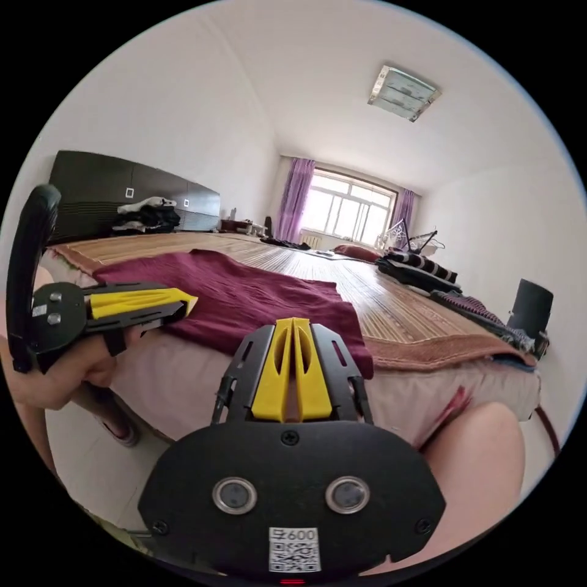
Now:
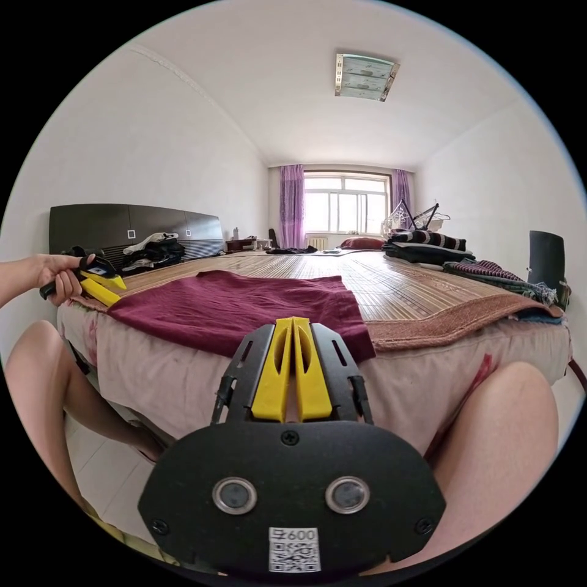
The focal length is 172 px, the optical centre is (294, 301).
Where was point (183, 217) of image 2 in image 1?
[185, 187]
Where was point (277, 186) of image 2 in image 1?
[285, 175]
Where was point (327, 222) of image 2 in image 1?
[325, 222]
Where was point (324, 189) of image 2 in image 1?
[330, 190]
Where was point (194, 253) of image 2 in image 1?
[187, 225]
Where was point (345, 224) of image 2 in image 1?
[342, 228]
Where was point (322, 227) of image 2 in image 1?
[319, 227]
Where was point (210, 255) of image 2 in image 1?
[203, 230]
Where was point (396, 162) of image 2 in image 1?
[406, 182]
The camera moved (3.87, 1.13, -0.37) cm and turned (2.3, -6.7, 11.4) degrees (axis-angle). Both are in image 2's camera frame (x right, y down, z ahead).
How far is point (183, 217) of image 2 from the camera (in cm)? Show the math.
In image 1: (185, 187)
Lens distortion: too large to triangulate
Estimated depth ≈ 199.0 cm
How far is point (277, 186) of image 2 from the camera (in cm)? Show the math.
In image 1: (285, 175)
Lens distortion: too large to triangulate
Estimated depth ≈ 475.5 cm
